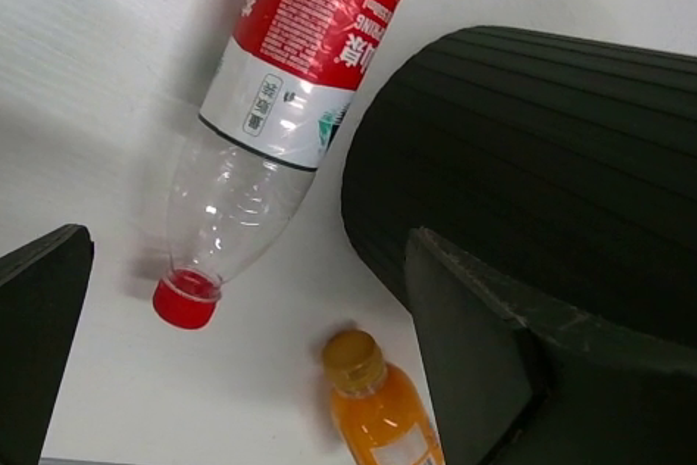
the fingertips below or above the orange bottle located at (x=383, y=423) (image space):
above
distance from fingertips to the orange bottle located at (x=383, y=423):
29.2 centimeters
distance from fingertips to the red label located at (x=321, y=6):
12.0 centimeters
